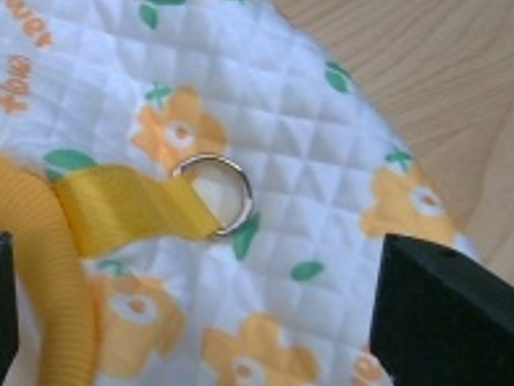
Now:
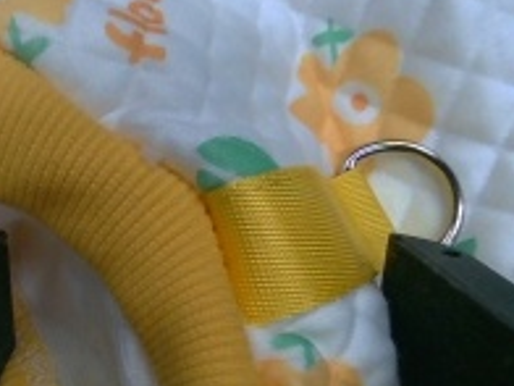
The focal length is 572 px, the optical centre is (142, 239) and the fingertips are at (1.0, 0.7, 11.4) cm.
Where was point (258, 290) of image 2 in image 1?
[89, 237]
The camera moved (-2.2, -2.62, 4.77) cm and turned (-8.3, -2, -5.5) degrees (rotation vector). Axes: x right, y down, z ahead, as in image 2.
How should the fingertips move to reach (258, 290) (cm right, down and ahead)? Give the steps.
Same point in image 1: (89, 237)
Lens distortion: small
Corrected for the turn = (89, 237) rotated by (8.3, 2, 5.5) degrees = (113, 150)
Shift in x = 113 − 258 = -145 px
Pixels from centre = 113 − 142 = -29 px
Depth = (focal length × move right − pixels from centre × move ahead) ÷ shift = (572 × (-2.2) − (-29) × 4.77) ÷ (-145) = (-1258.4 − (-138.33)) ÷ (-145) = -1120.07 ÷ (-145) = 7.7 cm
Right of the camera = (x − centre x) × depth ÷ focal length = (258 − 142) × 7.7 ÷ 572 = 1.6 cm
Down from the camera = (y − centre y) × depth ÷ focal length = (290 − 239) × 7.7 ÷ 572 = 0.7 cm
Offset = (right, down, depth) − fingertips = (1.6, 0.7, 7.7) − (1.0, 0.7, 11.4) = (0.6, 0.0, -3.7) cm
Between the fingers? maybe
